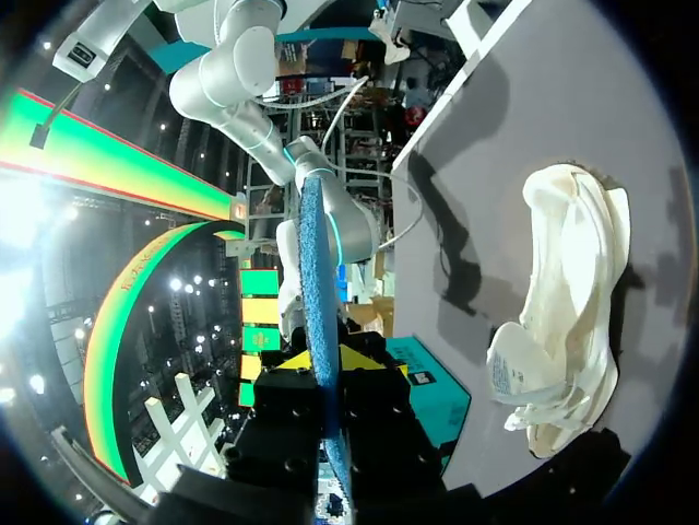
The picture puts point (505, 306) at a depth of 28 cm.
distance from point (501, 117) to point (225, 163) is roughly 788 cm
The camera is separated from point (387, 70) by 269 cm.
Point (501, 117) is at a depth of 24 cm.
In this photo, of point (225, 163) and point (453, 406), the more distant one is point (225, 163).
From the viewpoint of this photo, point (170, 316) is 441 cm away.
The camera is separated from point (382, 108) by 228 cm.
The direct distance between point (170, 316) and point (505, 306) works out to 618 cm.
